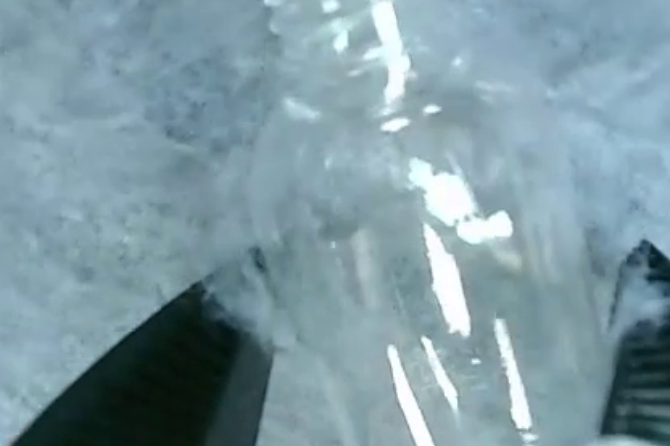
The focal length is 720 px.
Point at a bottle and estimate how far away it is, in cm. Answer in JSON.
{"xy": [414, 216], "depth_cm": 11.7}
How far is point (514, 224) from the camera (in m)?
0.116
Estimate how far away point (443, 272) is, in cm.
12.0
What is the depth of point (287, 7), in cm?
11.0
